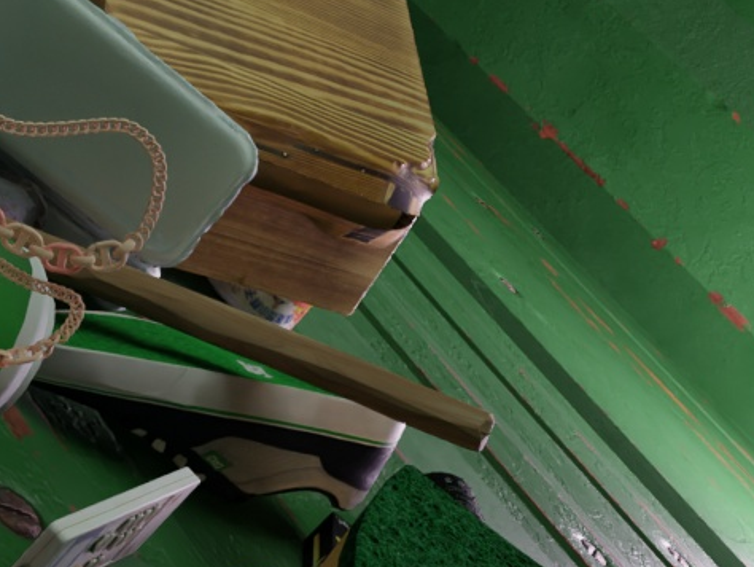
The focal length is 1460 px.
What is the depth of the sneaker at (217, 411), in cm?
77.2
